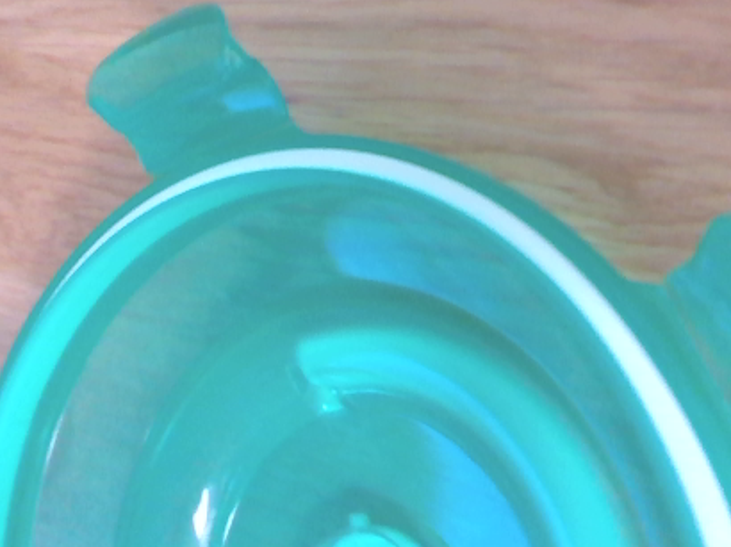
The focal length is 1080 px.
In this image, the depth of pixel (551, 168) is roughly 17.4 cm.
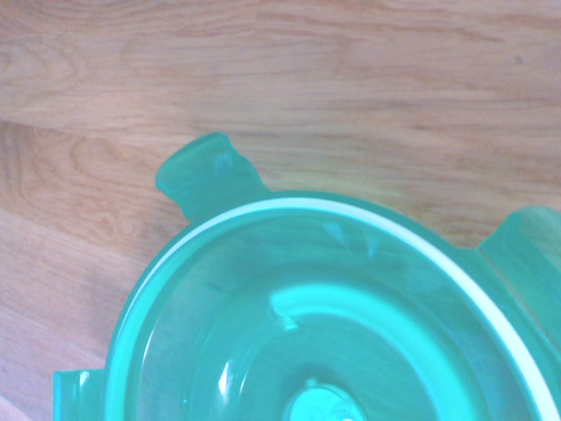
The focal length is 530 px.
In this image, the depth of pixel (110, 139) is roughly 25.1 cm.
